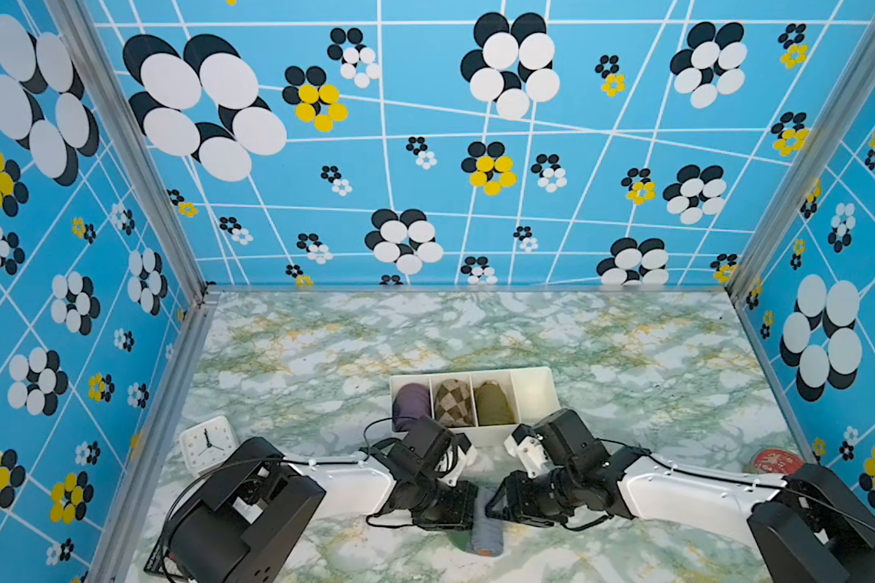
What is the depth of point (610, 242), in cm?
118.0
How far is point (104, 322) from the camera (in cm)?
94.5
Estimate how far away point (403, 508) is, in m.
0.73
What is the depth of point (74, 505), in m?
0.86
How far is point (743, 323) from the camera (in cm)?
121.7
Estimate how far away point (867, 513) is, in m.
0.48
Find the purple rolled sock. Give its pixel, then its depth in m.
(413, 403), 0.982 m
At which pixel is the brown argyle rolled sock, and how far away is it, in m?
(453, 397), 0.982 m
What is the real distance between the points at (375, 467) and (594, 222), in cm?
71.5
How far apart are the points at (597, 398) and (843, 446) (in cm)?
40.4
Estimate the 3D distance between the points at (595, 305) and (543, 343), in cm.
16.1
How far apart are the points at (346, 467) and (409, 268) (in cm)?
67.0
